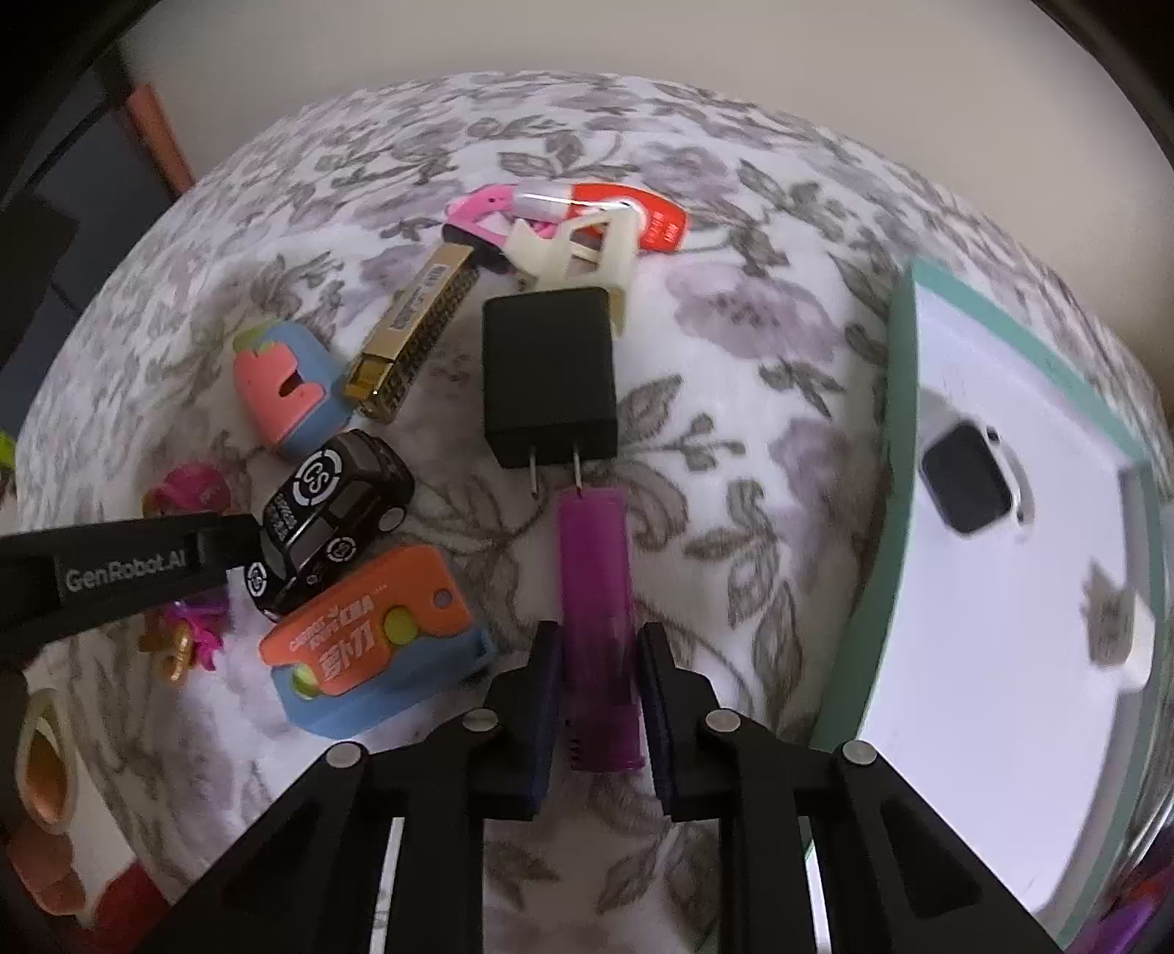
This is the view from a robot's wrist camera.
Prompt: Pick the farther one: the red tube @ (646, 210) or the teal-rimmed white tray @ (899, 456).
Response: That would be the red tube.

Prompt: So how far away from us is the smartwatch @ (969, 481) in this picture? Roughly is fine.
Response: Looks like 12 centimetres.

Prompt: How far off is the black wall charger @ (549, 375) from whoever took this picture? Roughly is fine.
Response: 13 centimetres or so.

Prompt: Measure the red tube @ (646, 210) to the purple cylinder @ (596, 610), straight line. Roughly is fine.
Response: 16 centimetres

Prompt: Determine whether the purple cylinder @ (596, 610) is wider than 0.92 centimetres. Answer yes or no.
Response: Yes.

